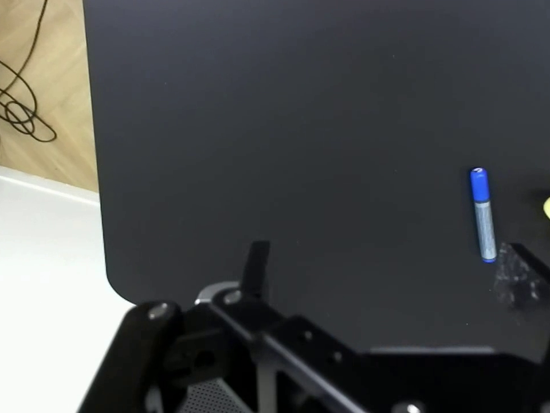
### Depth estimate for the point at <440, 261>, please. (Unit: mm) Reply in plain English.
From the viewpoint of this photo, the point at <440, 261> is 549 mm away.

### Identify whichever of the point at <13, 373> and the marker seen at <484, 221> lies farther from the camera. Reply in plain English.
Between the point at <13, 373> and the marker seen at <484, 221>, the object deeper in the scene is the point at <13, 373>.

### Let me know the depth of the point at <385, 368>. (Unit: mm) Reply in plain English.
The estimated depth of the point at <385, 368> from the camera is 81 mm.

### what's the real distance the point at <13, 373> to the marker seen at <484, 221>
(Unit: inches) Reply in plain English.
The distance separating the point at <13, 373> and the marker seen at <484, 221> is roughly 50.5 in.

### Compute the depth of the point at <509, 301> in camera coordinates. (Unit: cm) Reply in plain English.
The point at <509, 301> sits 14.6 cm from the camera.

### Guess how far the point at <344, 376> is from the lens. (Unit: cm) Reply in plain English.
From the viewpoint of this photo, the point at <344, 376> is 7.8 cm away.

